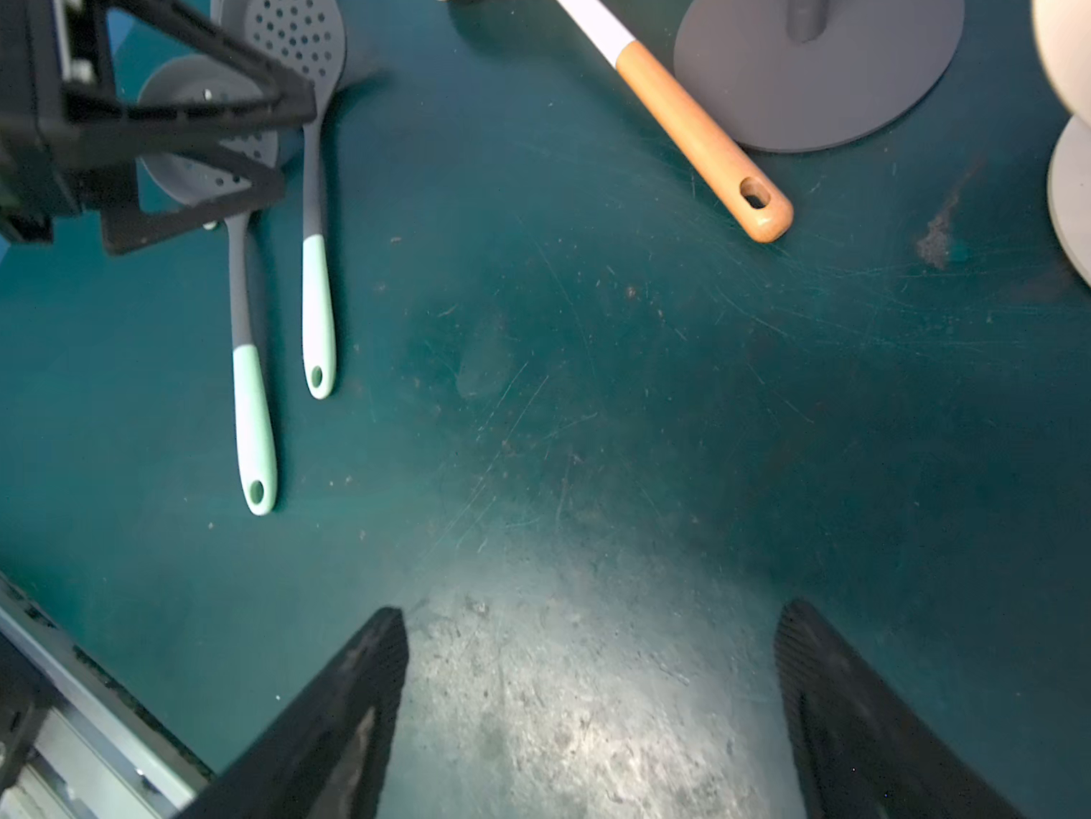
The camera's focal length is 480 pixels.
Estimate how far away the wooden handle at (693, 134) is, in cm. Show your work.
True size ~ 12.5 cm
Endpoints: (621, 52), (782, 233)
Size in the image = sqrt((782 - 621)**2 + (233 - 52)**2) = 242 px
Distance = focal length * true size / size in the image = 480 * 12.5 / 242 = 24.8 cm
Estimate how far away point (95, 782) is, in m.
0.273
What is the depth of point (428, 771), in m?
0.221
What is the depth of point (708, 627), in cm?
20.1
